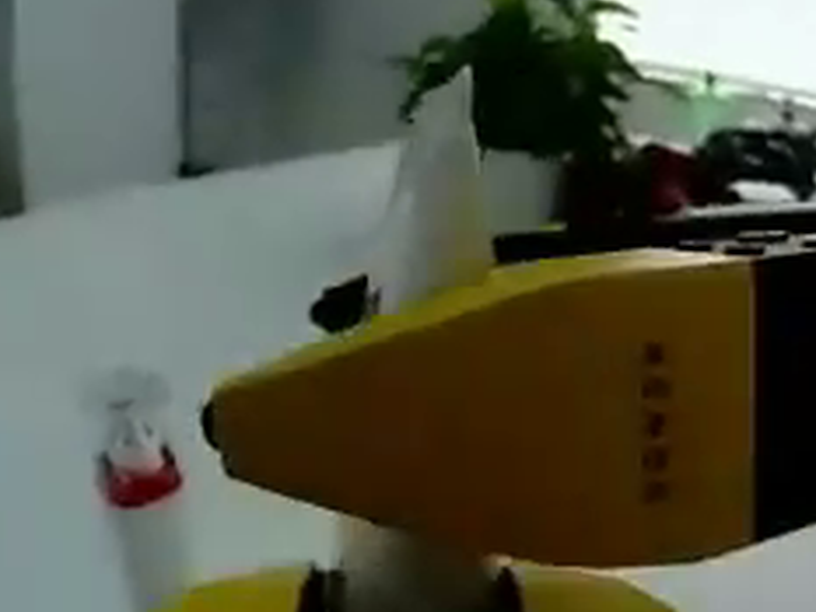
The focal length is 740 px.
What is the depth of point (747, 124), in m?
1.433
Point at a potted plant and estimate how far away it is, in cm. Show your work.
Location: (551, 82)
Edge pixels: (480, 22), (602, 166)
Apparent span = √((602 - 480)² + (166 - 22)²) = 189 px
True span ≈ 26.5 cm
Depth = focal length · true span / apparent span = 740 · 26.5 / 189 = 103.8 cm
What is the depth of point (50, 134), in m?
2.555
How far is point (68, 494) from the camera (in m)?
0.477
